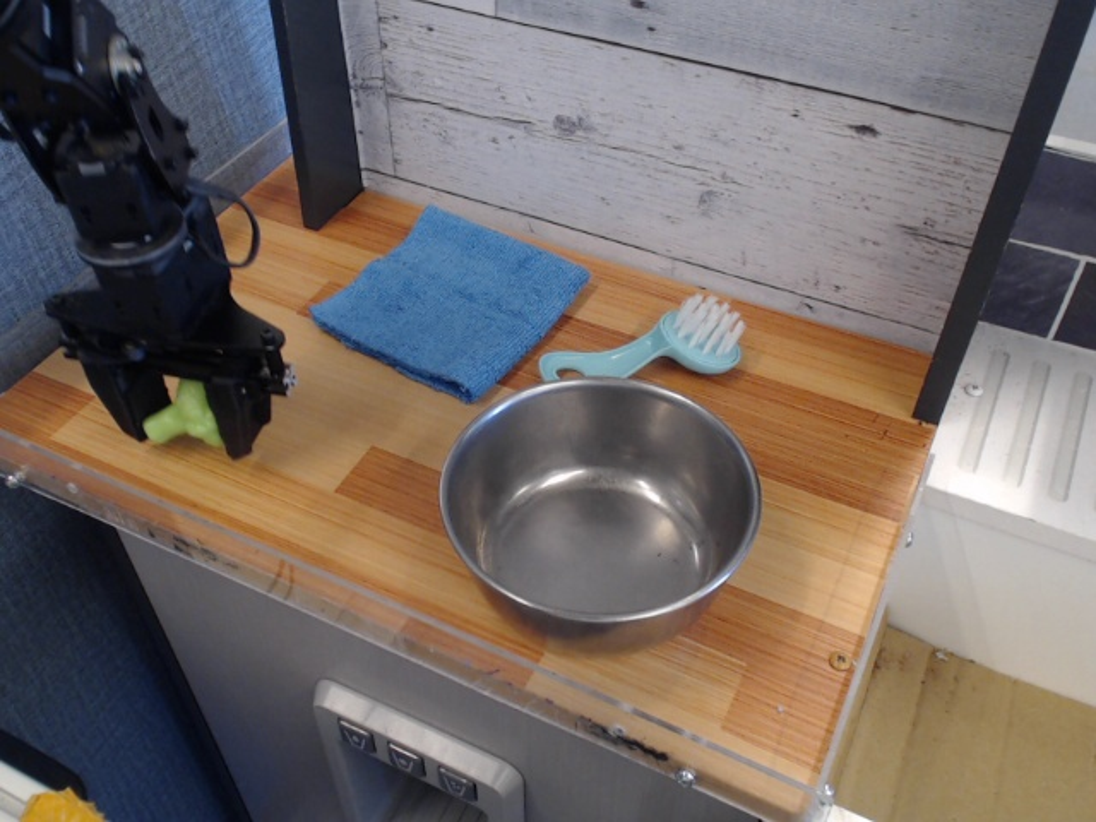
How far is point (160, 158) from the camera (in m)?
0.363
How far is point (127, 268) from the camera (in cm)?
37.9
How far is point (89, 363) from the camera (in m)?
0.430
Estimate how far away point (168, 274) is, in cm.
39.6
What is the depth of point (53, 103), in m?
0.320
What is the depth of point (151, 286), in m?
0.393
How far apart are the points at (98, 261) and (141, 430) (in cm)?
10.8
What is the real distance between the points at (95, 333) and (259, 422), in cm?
7.7
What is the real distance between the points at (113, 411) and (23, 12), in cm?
21.8
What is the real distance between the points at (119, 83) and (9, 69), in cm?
4.8
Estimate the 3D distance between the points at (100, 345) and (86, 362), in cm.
0.9
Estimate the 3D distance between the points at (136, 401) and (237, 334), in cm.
7.3
